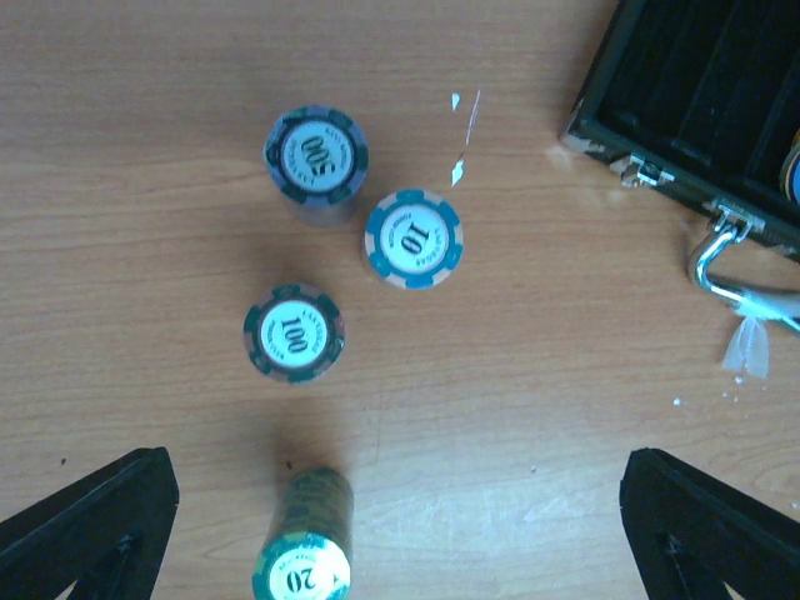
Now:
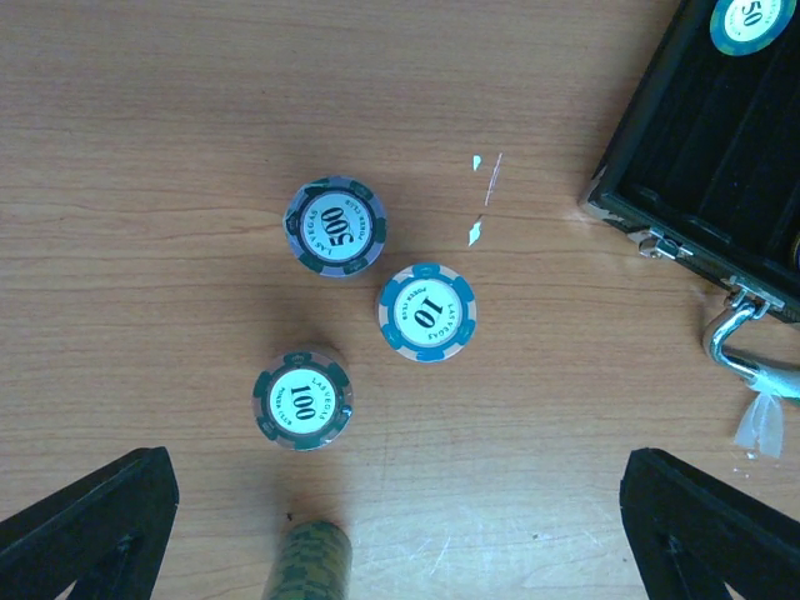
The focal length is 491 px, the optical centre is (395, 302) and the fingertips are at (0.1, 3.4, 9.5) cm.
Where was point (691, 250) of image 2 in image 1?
[673, 174]
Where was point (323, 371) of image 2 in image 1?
[313, 303]
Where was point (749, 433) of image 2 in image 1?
[736, 357]
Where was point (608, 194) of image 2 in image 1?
[587, 120]
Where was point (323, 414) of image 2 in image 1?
[315, 346]
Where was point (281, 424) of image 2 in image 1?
[274, 358]
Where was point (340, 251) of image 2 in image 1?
[323, 181]
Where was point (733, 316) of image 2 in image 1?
[715, 241]
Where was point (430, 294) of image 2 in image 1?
[416, 220]
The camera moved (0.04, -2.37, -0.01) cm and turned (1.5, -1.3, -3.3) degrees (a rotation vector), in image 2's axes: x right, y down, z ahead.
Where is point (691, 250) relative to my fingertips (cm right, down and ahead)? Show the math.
Match in image 1: (673, 174)
Lens distortion: small
Corrected for the turn = (673, 174) rotated by (-1.5, 1.3, 3.3) degrees = (693, 203)
Disparity in y = 203 - 250 = -47 px
Pixels from centre = 203 - 302 = -99 px
Depth = (focal length * move down - pixels from centre * move ahead) / disparity = (491 * (-2.37) - (-99) * (-0.01)) / (-47) = (-1163.67 - 0.99) / (-47) = -1164.66 / (-47) = 24.8 cm
Right of the camera ≈ 15.2 cm
Down from the camera ≈ -2.6 cm
From the fingertips = (right, down, depth) - fingertips = (15.2, -2.6, 24.8) - (0.1, 3.4, 9.5) = (15.1, -6.0, 15.3) cm
Between the fingers? no
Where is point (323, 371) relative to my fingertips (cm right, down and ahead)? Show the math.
Match in image 1: (313, 303)
Lens distortion: small
Corrected for the turn = (313, 303) rotated by (-1.5, 1.3, 3.3) degrees = (324, 311)
Disparity in y = 311 - 371 = -60 px
Pixels from centre = 311 - 302 = 9 px
Depth = (focal length * move down - pixels from centre * move ahead) / disparity = (491 * (-2.37) - 9 * (-0.01)) / (-60) = (-1163.67 - (-0.09)) / (-60) = -1163.58 / (-60) = 19.4 cm
Right of the camera = (x - centre x) * depth / focal length = (323 - 395) * 19.4 / 491 = -2.8 cm
Down from the camera = (y - centre y) * depth / focal length = (371 - 302) * 19.4 / 491 = 2.7 cm
From the fingertips = (right, down, depth) - fingertips = (-2.8, 2.7, 19.4) - (0.1, 3.4, 9.5) = (-2.9, -0.7, 9.9) cm
Between the fingers? no
